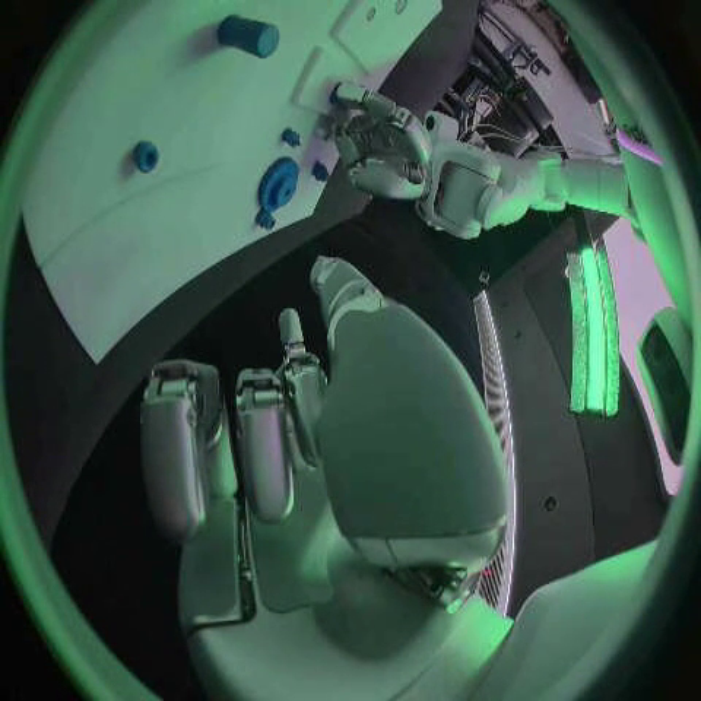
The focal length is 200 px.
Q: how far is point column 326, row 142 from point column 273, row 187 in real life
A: ~112 mm
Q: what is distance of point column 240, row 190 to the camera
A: Somewhere near 177 mm.
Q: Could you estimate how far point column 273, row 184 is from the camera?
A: Roughly 201 mm.
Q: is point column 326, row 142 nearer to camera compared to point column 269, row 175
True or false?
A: False.
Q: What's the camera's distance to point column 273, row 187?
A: Looks like 204 mm.
